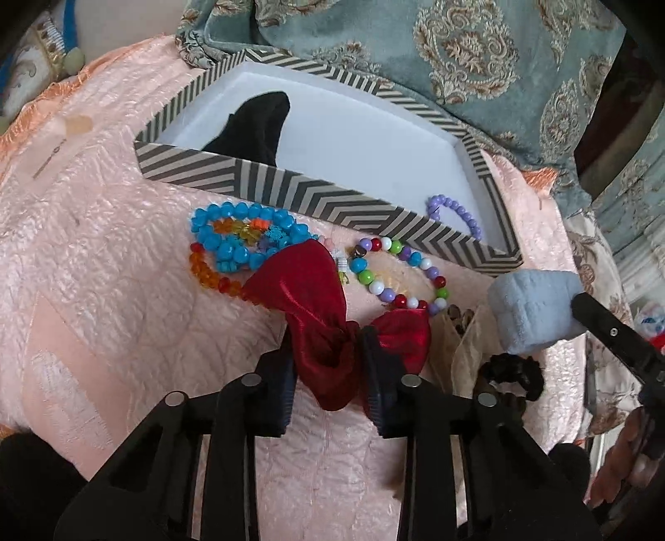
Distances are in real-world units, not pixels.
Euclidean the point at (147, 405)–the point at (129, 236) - 4 inches
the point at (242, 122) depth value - 5 inches
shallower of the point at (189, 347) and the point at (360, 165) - the point at (189, 347)
